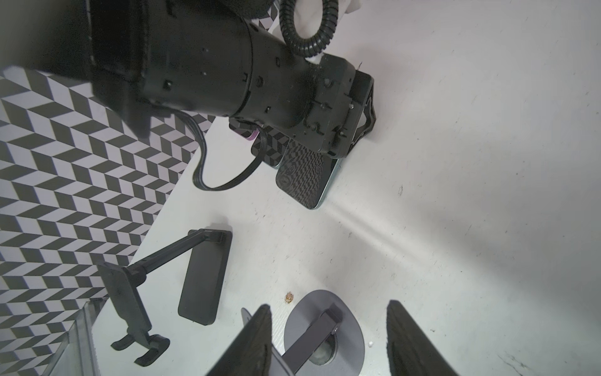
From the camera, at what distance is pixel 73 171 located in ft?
1.115

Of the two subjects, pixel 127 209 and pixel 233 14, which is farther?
pixel 127 209

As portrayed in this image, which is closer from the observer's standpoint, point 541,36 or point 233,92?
point 233,92

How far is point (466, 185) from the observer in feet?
0.620

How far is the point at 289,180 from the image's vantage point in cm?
26.4

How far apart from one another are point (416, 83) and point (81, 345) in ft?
2.283

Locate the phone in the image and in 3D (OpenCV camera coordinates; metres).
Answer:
(302,179), at (-0.021, -0.021, 0.257)

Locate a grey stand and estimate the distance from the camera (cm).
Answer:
(347, 328), 19.9 cm

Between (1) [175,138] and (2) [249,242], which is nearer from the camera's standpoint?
(2) [249,242]

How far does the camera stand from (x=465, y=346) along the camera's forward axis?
6.30 inches

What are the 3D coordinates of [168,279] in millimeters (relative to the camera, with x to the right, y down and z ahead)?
(-241, 123, 331)

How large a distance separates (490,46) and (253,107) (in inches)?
9.68

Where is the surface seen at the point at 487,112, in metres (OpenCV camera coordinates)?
(0.157, -0.076, 0.198)

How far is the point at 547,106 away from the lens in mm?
179

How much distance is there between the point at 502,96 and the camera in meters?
0.196

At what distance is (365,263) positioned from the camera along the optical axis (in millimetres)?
209

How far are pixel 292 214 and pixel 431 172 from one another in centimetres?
16.0

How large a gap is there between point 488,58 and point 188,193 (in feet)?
1.486

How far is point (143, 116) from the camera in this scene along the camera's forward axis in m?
0.103
